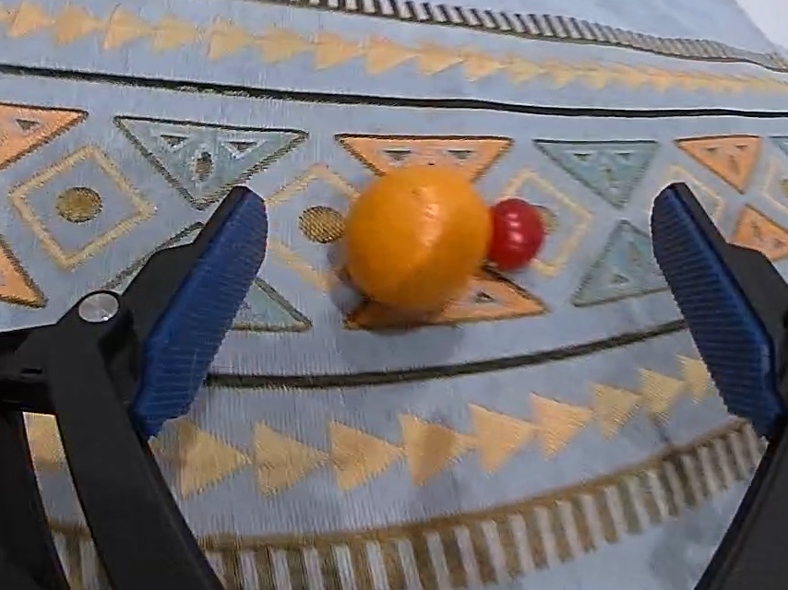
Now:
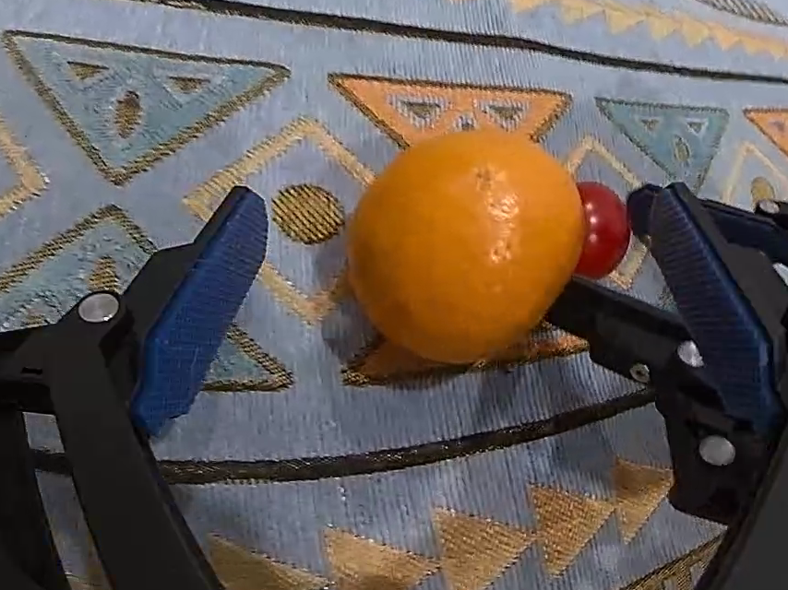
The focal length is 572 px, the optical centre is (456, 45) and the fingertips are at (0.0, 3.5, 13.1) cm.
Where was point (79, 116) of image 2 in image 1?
[173, 169]
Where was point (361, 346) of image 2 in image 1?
[355, 306]
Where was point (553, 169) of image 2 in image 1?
[486, 191]
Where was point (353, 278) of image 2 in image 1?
[349, 264]
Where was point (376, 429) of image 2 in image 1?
[365, 359]
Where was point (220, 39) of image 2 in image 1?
[260, 115]
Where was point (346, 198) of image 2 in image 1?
[346, 214]
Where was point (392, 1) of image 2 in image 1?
[378, 80]
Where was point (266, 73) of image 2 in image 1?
[292, 136]
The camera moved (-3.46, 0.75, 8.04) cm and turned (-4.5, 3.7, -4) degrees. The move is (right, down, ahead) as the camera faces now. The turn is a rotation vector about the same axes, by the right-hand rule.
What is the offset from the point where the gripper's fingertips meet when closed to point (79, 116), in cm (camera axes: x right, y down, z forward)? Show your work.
Match in image 1: (173, 169)
Lens distortion: too large to triangulate
Depth ≈ 12.2 cm
Right of the camera ≈ -9.6 cm
Down from the camera ≈ 1.8 cm
Offset = (right, down, depth) − fingertips = (-9.6, 1.8, 12.2) − (0.0, 3.5, 13.1) = (-9.6, -1.7, -0.9) cm
Between the fingers? no
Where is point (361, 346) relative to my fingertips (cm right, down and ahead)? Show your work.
Match in image 1: (355, 306)
Lens distortion: noticeable, but triangulation still works here
Corrected for the turn = (355, 306) rotated by (4.5, -3.7, 4) degrees = (304, 248)
Shift in y = 248 − 346 = -98 px
Pixels from centre = 248 − 45 = 203 px
Depth = (focal length × move down − pixels from centre × move ahead) ÷ shift = (572 × 0.75 − 203 × 8.04) ÷ (-98) = (429 − 1632.12) ÷ (-98) = -1203.12 ÷ (-98) = 12.3 cm
Right of the camera ≈ -2.3 cm
Down from the camera ≈ 7.3 cm
Offset = (right, down, depth) − fingertips = (-2.3, 7.3, 12.3) − (0.0, 3.5, 13.1) = (-2.3, 3.8, -0.8) cm
Between the fingers? no
